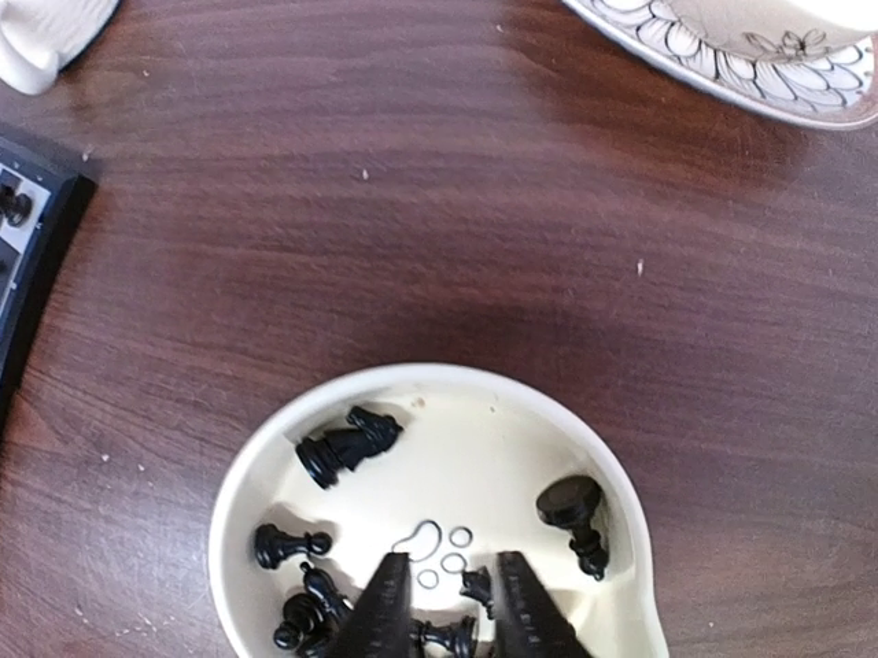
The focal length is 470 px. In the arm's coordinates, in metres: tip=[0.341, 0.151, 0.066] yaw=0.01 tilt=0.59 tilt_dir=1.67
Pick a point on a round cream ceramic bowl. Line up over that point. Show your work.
Round cream ceramic bowl: at (486, 442)
Spot straight below the gripper: (461, 523)
Gap right in the image ~ 0.008 m
Gap up in the image ~ 0.026 m
Image right, in the arm's axes = (cos(yaw), sin(yaw)) = (cos(0.01), sin(0.01)) = (1.000, 0.010)
Image up, in the arm's axes = (-sin(yaw), cos(yaw)) = (-0.010, 1.000)
Move = gap right * image right + gap up * image up = 0.008 * (1.000, 0.010) + 0.026 * (-0.010, 1.000) = (0.008, 0.026) m
Goal = tip + move = (0.341, 0.151) + (0.008, 0.026) = (0.349, 0.177) m
Length of the move = sqrt(0.008**2 + 0.026**2) = 0.027 m
Lined up to begin with (within 0.02 m)? 0.027 >= 0.02, so no
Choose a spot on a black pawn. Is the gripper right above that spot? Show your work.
Black pawn: at (272, 544)
Spot straight below the gripper: (461, 523)
Gap right in the image ~ -0.059 m
Gap up in the image ~ -0.007 m
Image right, in the arm's axes = (cos(yaw), sin(yaw)) = (cos(0.01), sin(0.01)) = (1.000, 0.010)
Image up, in the arm's axes = (-sin(yaw), cos(yaw)) = (-0.010, 1.000)
Move = gap right * image right + gap up * image up = -0.059 * (1.000, 0.010) + (-0.007) * (-0.010, 1.000) = (-0.059, -0.008) m
Goal = tip + move = (0.341, 0.151) + (-0.059, -0.008) = (0.282, 0.143) m
Length of the move = sqrt((-0.059)**2 + (-0.008)**2) = 0.060 m
Lined up (within 0.02 m)? 0.060 >= 0.02, so no
